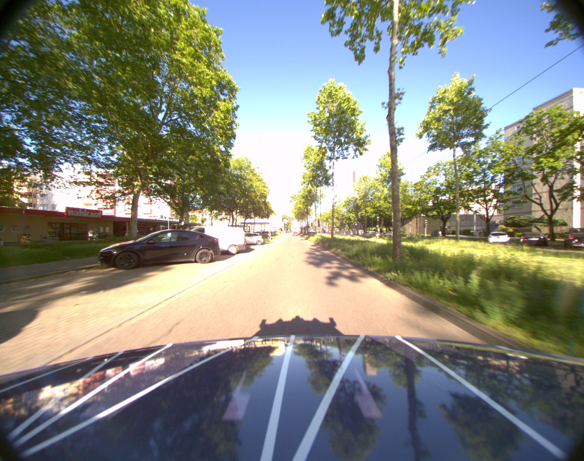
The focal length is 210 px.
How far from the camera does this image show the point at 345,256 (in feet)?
36.3

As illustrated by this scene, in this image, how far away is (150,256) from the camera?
8.47 m

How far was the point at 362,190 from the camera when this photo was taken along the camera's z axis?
44.2 metres

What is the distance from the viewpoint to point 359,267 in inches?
325

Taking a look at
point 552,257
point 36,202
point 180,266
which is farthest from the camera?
point 36,202

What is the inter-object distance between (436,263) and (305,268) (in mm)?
4766

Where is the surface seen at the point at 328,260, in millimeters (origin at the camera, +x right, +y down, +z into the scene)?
(1939, 1534, 11338)

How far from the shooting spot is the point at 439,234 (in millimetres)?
44459

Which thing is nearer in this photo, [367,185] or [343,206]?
[367,185]

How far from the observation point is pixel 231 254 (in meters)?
13.5

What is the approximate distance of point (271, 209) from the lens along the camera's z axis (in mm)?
52060

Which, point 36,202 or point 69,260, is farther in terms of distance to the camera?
point 36,202

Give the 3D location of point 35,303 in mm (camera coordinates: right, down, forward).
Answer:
(-6036, 1651, 4802)

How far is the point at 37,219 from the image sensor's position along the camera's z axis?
80.8ft

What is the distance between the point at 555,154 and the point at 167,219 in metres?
61.4

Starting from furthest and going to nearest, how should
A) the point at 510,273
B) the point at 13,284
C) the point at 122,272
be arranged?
1. the point at 122,272
2. the point at 13,284
3. the point at 510,273

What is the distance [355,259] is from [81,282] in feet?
32.9

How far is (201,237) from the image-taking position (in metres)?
9.88

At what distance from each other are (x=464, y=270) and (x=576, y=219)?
4093cm

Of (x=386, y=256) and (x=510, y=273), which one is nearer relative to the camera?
(x=510, y=273)

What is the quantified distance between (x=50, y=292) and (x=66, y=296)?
85 cm

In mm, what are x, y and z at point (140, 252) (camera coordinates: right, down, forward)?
(-6115, 776, 8205)

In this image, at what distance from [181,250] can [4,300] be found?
15.5ft
